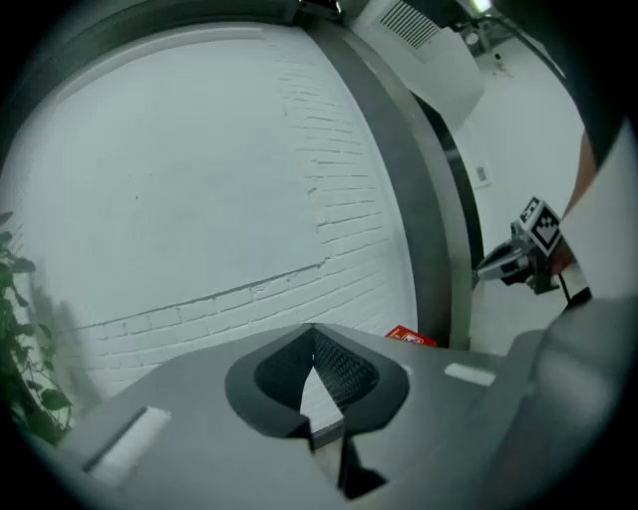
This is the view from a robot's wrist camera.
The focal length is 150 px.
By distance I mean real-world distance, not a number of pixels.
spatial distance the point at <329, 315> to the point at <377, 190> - 0.551 metres.
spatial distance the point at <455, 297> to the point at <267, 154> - 0.956 metres.
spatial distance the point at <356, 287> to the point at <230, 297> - 0.418 metres.
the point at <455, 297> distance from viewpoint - 0.529 metres.
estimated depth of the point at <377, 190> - 0.612 metres.
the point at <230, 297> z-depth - 0.389 metres.
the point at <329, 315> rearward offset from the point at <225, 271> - 0.112 metres.
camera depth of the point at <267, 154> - 0.441 metres.
